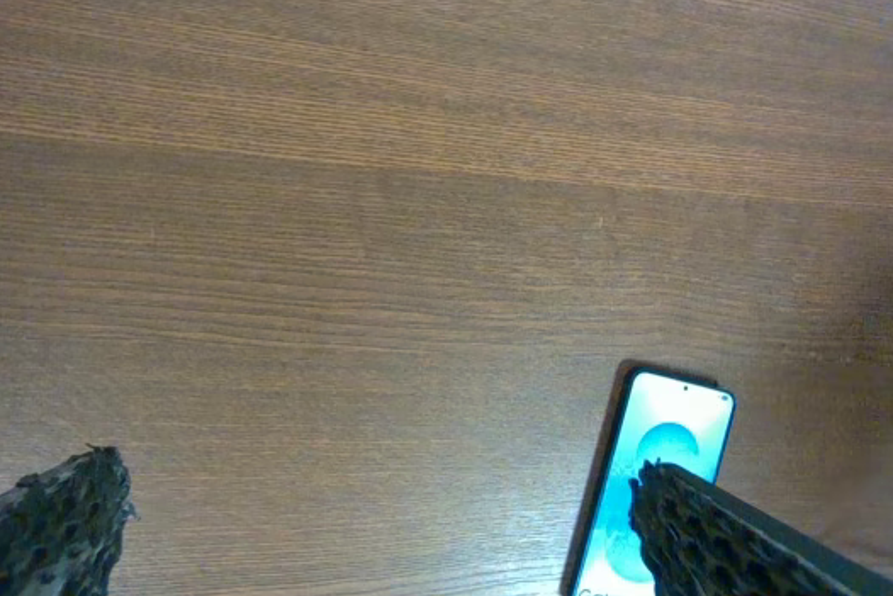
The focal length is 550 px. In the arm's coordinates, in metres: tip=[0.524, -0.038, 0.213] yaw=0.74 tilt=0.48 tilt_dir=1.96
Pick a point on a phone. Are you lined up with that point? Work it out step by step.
Phone: pixel (674, 410)
Going straight down, the gripper lands at: (319, 350)
Offset right in the picture ~ 0.220 m
Offset up in the picture ~ -0.037 m
Picture right, in the arm's axes = (cos(yaw), sin(yaw)) = (cos(0.74), sin(0.74)) = (0.738, 0.674)
Picture up, in the arm's axes = (-sin(yaw), cos(yaw)) = (-0.674, 0.738)
Move = offset right * picture right + offset up * picture up = 0.220 * (0.738, 0.674) + (-0.037) * (-0.674, 0.738) = (0.187, 0.121) m
Goal = tip + move = (0.524, -0.038) + (0.187, 0.121) = (0.711, 0.083) m
Length of the move = sqrt(0.187**2 + 0.121**2) = 0.223 m
Lined up (within 0.02 m)? 0.223 >= 0.02, so no
